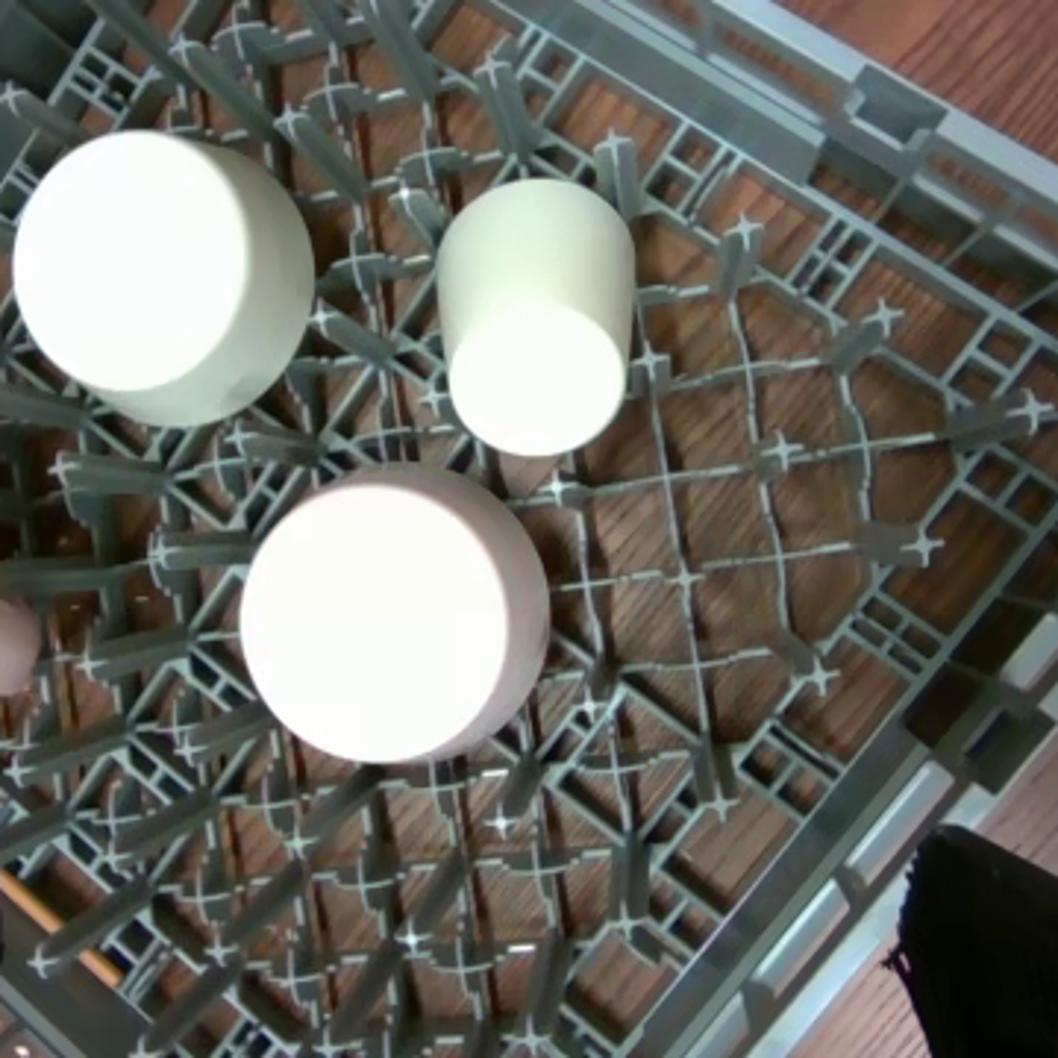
the small white cup at (166, 245) aperture needed - 114 millimetres
distance camera to the grey lattice plastic dish rack at (386, 909) - 412 millimetres
depth to the small white cup at (166, 245) - 354 millimetres
spatial distance the small white cup at (166, 245) to the grey lattice plastic dish rack at (386, 909) - 288 millimetres
